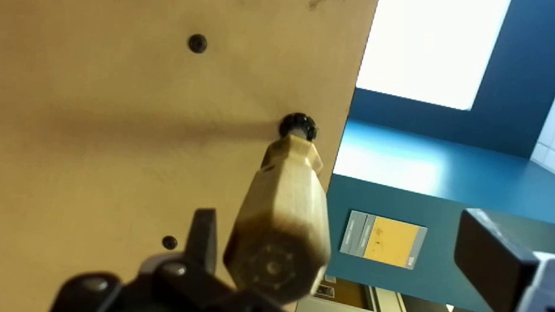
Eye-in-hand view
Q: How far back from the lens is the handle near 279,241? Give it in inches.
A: 5.5 inches or so.
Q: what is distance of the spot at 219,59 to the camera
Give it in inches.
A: The spot at 219,59 sits about 13.2 inches away.
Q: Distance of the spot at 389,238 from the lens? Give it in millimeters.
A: 2284 millimeters.
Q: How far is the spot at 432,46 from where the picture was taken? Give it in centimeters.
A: Maybe 353.6 centimeters.
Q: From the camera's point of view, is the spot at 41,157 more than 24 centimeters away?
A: yes
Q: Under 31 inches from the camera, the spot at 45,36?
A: yes
